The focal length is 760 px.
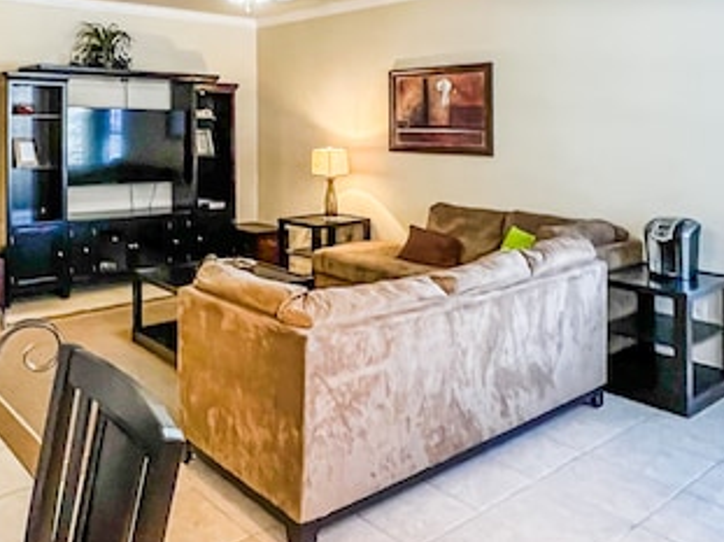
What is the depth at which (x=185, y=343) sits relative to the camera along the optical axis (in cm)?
338

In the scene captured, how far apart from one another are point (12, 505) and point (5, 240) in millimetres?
3332

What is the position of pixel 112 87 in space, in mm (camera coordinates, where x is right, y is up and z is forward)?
(-2232, 1656, 6686)

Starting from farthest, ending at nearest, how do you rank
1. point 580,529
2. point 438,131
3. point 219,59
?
point 219,59 > point 438,131 > point 580,529

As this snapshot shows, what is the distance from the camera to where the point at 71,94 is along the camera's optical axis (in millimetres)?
6488

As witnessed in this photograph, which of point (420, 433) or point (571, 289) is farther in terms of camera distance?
point (571, 289)

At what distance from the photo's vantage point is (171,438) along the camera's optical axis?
43.6 inches

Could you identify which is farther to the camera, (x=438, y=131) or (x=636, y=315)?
(x=438, y=131)

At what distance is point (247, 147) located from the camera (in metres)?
7.82

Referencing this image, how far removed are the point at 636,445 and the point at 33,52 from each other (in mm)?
5476

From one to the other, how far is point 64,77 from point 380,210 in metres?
2.83

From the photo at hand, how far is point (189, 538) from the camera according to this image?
296cm

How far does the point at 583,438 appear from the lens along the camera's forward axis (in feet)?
12.5

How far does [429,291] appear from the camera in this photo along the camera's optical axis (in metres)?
3.09

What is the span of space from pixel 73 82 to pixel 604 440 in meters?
5.16

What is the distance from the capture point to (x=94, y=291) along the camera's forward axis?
21.9 ft

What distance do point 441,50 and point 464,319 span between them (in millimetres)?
3262

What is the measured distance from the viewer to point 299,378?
2.74 meters

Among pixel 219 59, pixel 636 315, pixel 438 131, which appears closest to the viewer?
pixel 636 315

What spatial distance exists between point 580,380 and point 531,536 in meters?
1.20

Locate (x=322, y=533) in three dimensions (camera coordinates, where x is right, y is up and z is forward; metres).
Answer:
(-0.15, -0.95, 2.99)

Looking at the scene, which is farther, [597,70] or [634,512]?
[597,70]

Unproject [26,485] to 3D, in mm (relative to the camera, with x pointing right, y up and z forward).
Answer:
(-1399, -873, 3355)
